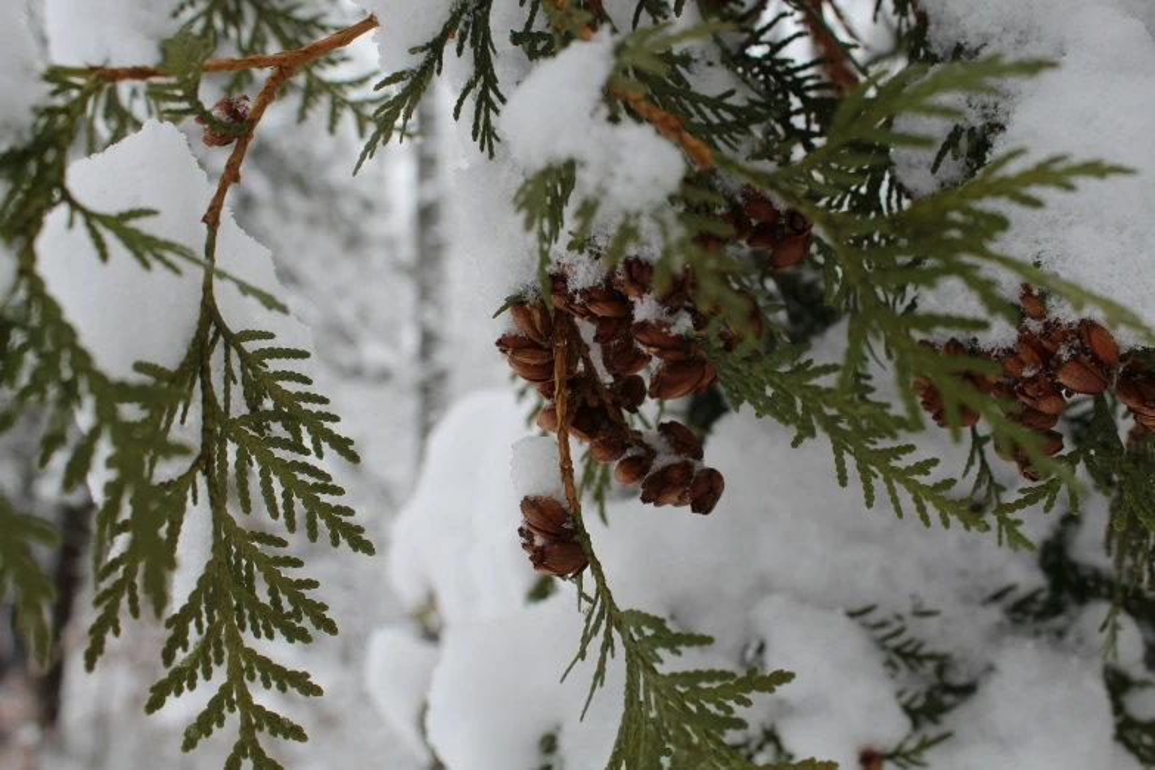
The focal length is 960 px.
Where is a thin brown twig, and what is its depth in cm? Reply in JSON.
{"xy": [248, 61], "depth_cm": 16.4}
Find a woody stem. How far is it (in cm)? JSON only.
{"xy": [564, 407], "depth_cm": 15.9}
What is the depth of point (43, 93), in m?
0.145
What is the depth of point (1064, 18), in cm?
17.6
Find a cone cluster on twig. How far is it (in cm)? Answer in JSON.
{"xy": [1045, 376], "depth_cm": 15.5}
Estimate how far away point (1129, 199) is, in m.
0.157
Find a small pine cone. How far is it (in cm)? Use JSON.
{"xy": [682, 378], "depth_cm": 15.4}
